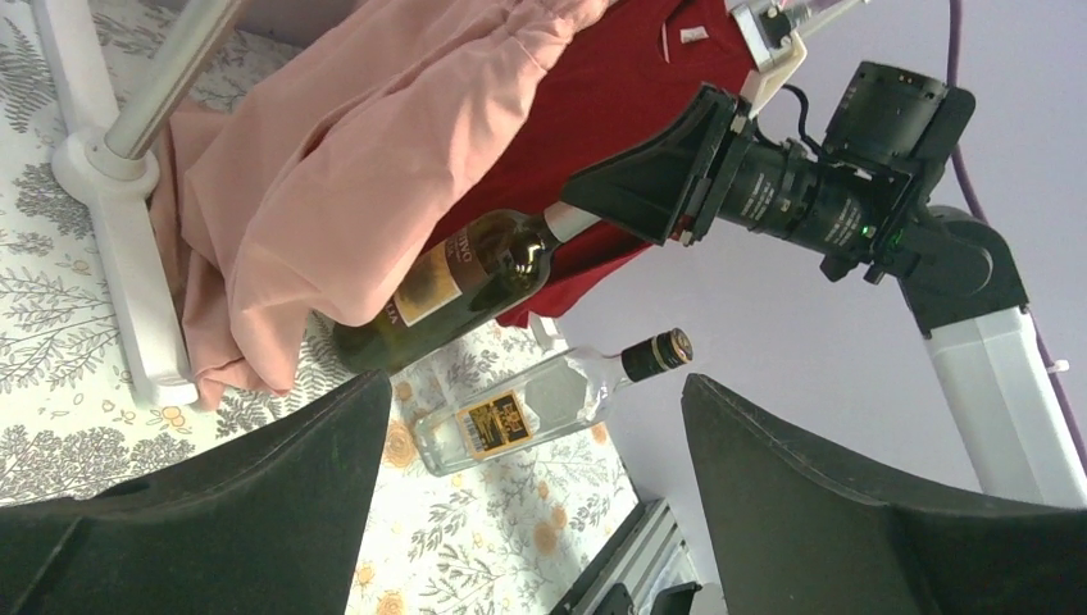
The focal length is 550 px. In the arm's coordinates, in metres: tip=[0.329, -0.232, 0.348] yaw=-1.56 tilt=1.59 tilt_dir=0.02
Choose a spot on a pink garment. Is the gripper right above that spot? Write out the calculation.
Pink garment: at (322, 178)
Going straight down, the gripper lands at: (91, 597)
Gap right in the picture ≈ -0.045 m (as if seen from straight overhead; perspective puts the point's pixel right of the landing spot)
Gap up in the picture ≈ 0.138 m
Picture right, in the arm's axes = (cos(yaw), sin(yaw)) = (cos(-1.56), sin(-1.56)) = (0.011, -1.000)
Picture up, in the arm's axes = (-sin(yaw), cos(yaw)) = (1.000, 0.011)
Move = gap right × picture right + gap up × picture up = -0.045 × (0.011, -1.000) + 0.138 × (1.000, 0.011) = (0.138, 0.047) m
Goal = tip + move = (0.329, -0.232) + (0.138, 0.047) = (0.467, -0.185) m
Length of the move = √(0.138² + 0.047²) = 0.146 m
Lined up (within 0.02 m)? 0.146 ≥ 0.02, so no
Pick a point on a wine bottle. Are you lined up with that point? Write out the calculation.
Wine bottle: at (545, 404)
Going straight down, the gripper lands at: (91, 597)
Gap right in the picture ≈ 0.211 m
Gap up in the picture ≈ 0.164 m
Picture right, in the arm's axes = (cos(yaw), sin(yaw)) = (cos(-1.56), sin(-1.56)) = (0.011, -1.000)
Picture up, in the arm's axes = (-sin(yaw), cos(yaw)) = (1.000, 0.011)
Move = gap right × picture right + gap up × picture up = 0.211 × (0.011, -1.000) + 0.164 × (1.000, 0.011) = (0.166, -0.209) m
Goal = tip + move = (0.329, -0.232) + (0.166, -0.209) = (0.495, -0.441) m
Length of the move = √(0.166² + (-0.209)²) = 0.267 m
Lined up (within 0.02 m)? 0.267 ≥ 0.02, so no
